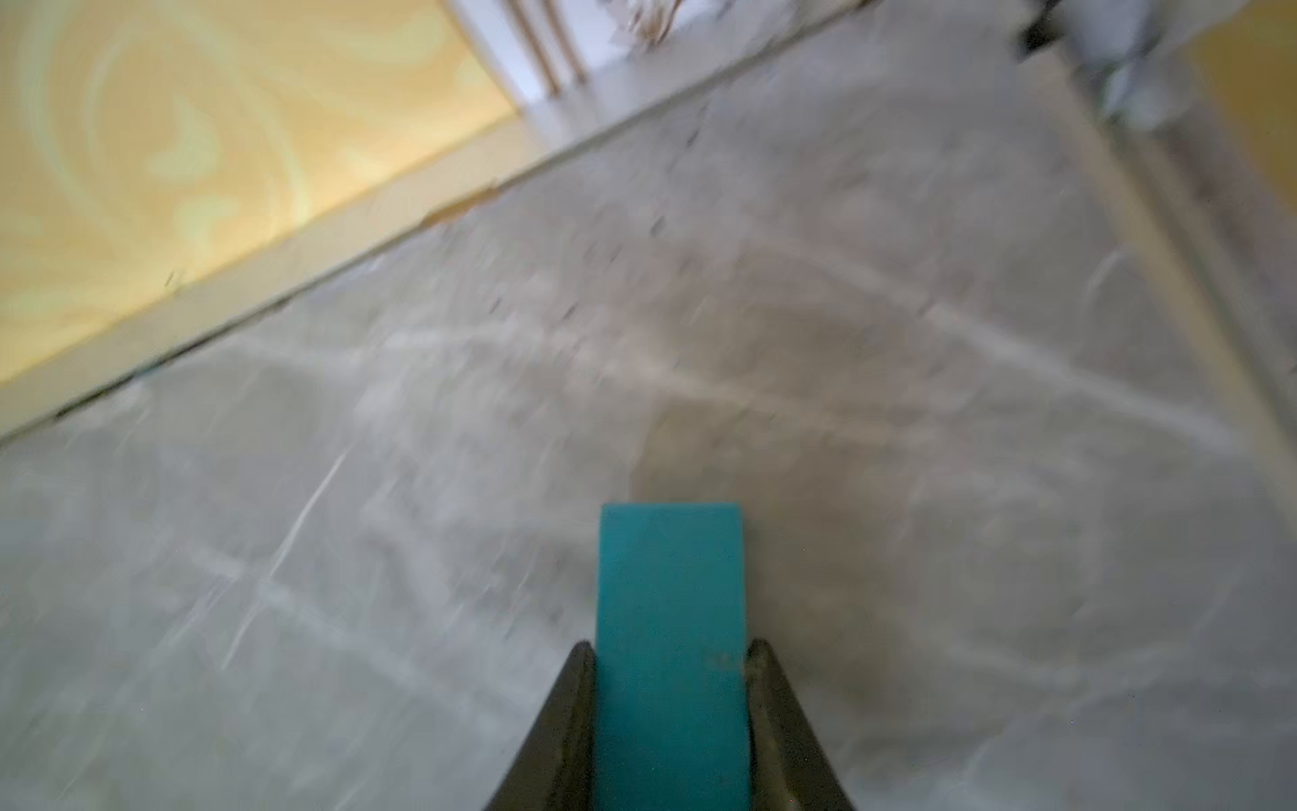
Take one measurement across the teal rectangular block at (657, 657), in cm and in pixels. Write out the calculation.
Actual size ≈ 2.7 cm
Endpoints: (596, 657), (743, 657)
Apparent size = 743 - 596 = 147 px
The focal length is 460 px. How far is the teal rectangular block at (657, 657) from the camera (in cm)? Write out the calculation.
Depth = focal length * actual size / apparent size = 460 * 2.7 / 147 = 8.4 cm
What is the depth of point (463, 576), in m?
0.121
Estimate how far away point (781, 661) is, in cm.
10.2
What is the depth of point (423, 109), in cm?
14.9
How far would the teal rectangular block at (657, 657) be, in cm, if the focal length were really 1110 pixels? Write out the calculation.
Depth = focal length * actual size / apparent size = 1110 * 2.7 / 147 = 20.4 cm
